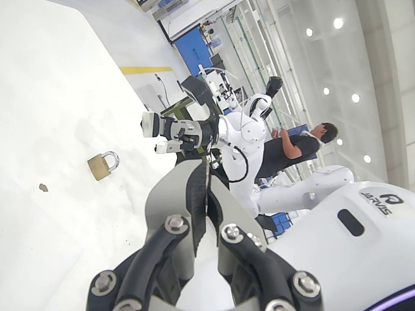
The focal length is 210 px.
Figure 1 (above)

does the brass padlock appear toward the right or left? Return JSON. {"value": "left"}
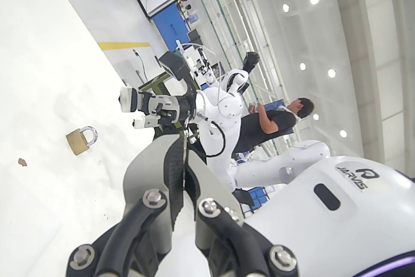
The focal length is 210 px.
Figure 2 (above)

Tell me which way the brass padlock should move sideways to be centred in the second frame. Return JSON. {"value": "right"}
